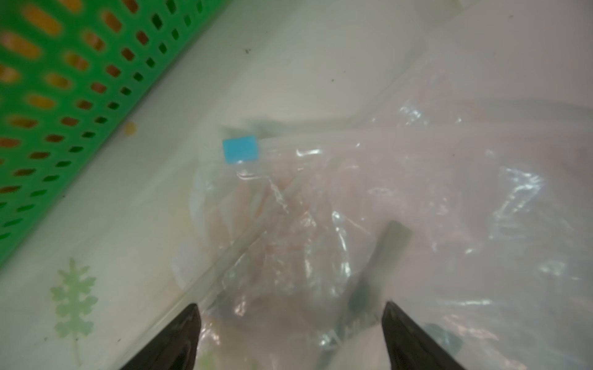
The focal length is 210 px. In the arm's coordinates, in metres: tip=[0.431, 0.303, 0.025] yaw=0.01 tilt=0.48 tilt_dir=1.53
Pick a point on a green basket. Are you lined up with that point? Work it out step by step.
Green basket: at (85, 53)
Spot straight below the gripper: (291, 300)
Gap right in the picture ≈ -0.070 m
Gap up in the picture ≈ 0.093 m
Picture right, in the arm's axes = (cos(yaw), sin(yaw)) = (cos(0.01), sin(0.01)) = (1.000, 0.010)
Picture up, in the arm's axes = (-sin(yaw), cos(yaw)) = (-0.010, 1.000)
Move = gap right * picture right + gap up * picture up = -0.070 * (1.000, 0.010) + 0.093 * (-0.010, 1.000) = (-0.071, 0.092) m
Goal = tip + move = (0.431, 0.303) + (-0.071, 0.092) = (0.360, 0.395) m
Distance to move = sqrt((-0.071)^2 + 0.092^2) = 0.116 m
Lined up (within 0.02 m)? 0.116 >= 0.02, so no
